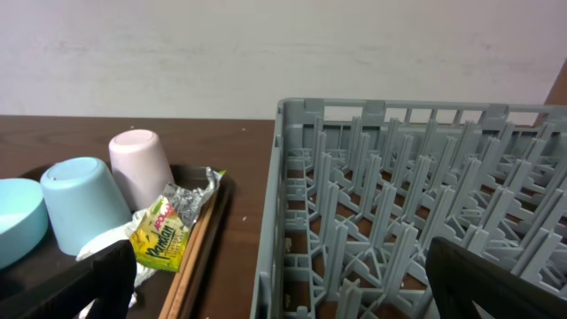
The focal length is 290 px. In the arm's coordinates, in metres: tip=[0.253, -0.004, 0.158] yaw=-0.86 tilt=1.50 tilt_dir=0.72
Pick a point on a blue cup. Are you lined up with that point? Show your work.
Blue cup: at (87, 207)
Spot straight below the gripper: below the picture
Gap right in the picture ≈ -0.194 m
Gap up in the picture ≈ 0.154 m
Picture right, in the arm's axes = (cos(yaw), sin(yaw)) = (cos(-0.86), sin(-0.86)) = (0.652, -0.758)
Picture up, in the arm's axes = (-sin(yaw), cos(yaw)) = (0.758, 0.652)
Move = gap right × picture right + gap up × picture up = -0.194 × (0.652, -0.758) + 0.154 × (0.758, 0.652) = (-0.010, 0.247) m
New position = tip + move = (0.253, -0.004) + (-0.010, 0.247) = (0.243, 0.243) m
Distance to move = √((-0.010)² + 0.247²) = 0.247 m
Lined up (within 0.02 m)? 0.247 ≥ 0.02, so no
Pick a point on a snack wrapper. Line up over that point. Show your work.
Snack wrapper: at (160, 236)
Spot straight below the gripper: below the picture
Gap right in the picture ≈ -0.128 m
Gap up in the picture ≈ 0.155 m
Picture right, in the arm's axes = (cos(yaw), sin(yaw)) = (cos(-0.86), sin(-0.86)) = (0.652, -0.758)
Picture up, in the arm's axes = (-sin(yaw), cos(yaw)) = (0.758, 0.652)
Move = gap right × picture right + gap up × picture up = -0.128 × (0.652, -0.758) + 0.155 × (0.758, 0.652) = (0.034, 0.198) m
New position = tip + move = (0.253, -0.004) + (0.034, 0.198) = (0.287, 0.194) m
Distance to move = √(0.034² + 0.198²) = 0.201 m
Lined up before moving (within 0.02 m)? 0.201 ≥ 0.02, so no
